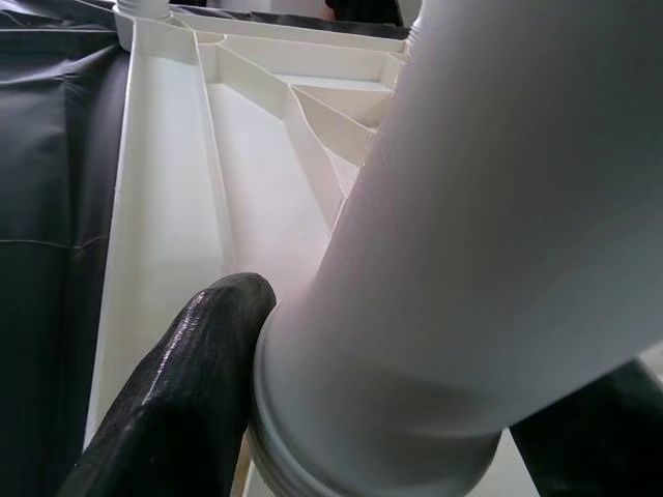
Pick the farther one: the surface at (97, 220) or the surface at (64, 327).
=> the surface at (97, 220)
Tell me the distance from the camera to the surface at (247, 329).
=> about 73 millimetres
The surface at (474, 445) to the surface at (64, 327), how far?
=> about 192 millimetres
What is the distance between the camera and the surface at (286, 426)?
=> about 64 millimetres
